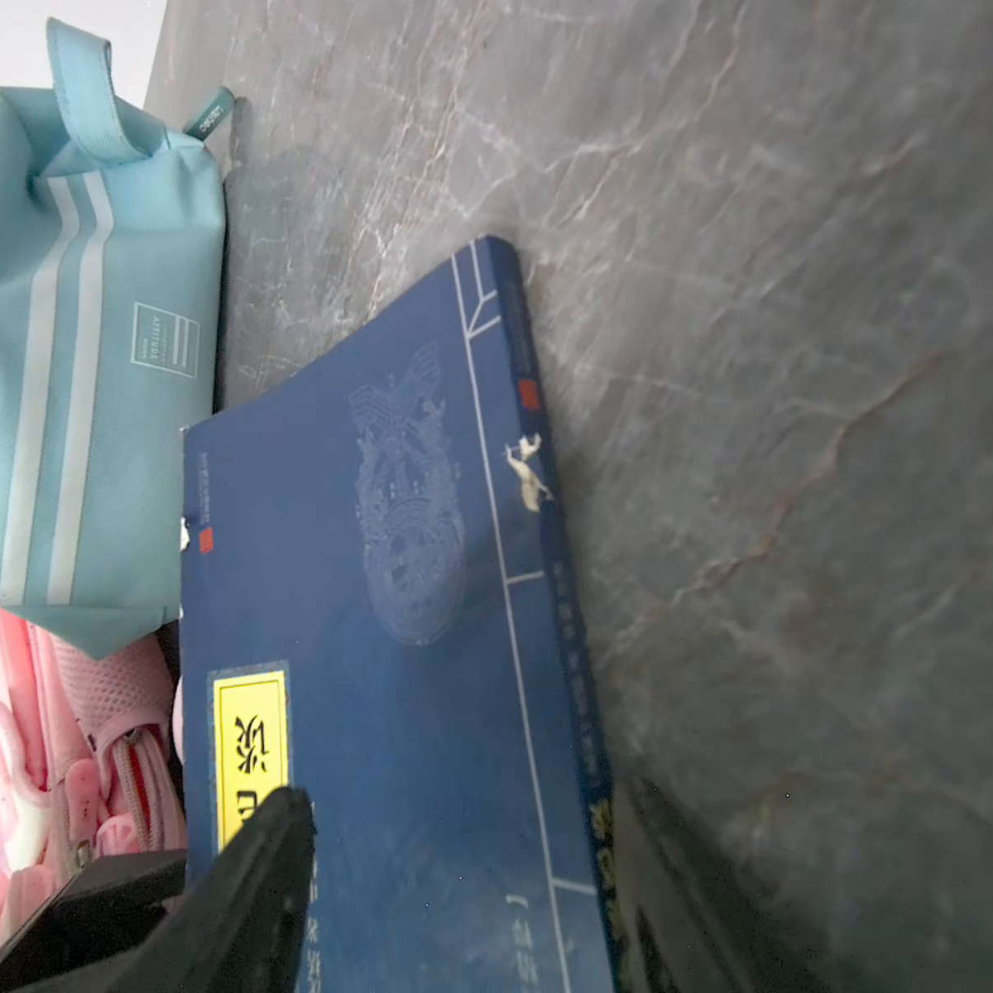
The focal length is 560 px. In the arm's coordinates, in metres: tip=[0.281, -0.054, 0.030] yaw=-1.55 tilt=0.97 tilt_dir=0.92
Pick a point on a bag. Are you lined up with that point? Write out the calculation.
Bag: at (85, 222)
Where the gripper would land if lowered vertically: (490, 791)
Offset right in the picture ≈ -0.193 m
Offset up in the picture ≈ 0.165 m
Picture right, in the arm's axes = (cos(yaw), sin(yaw)) = (cos(-1.55), sin(-1.55)) = (0.021, -1.000)
Picture up, in the arm's axes = (-sin(yaw), cos(yaw)) = (1.000, 0.021)
Move = offset right × picture right + offset up × picture up = -0.193 × (0.021, -1.000) + 0.165 × (1.000, 0.021) = (0.161, 0.196) m
New position = tip + move = (0.281, -0.054) + (0.161, 0.196) = (0.442, 0.142) m
Length of the move = √(0.161² + 0.196²) = 0.254 m
Lined up (within 0.02 m)? 0.254 ≥ 0.02, so no
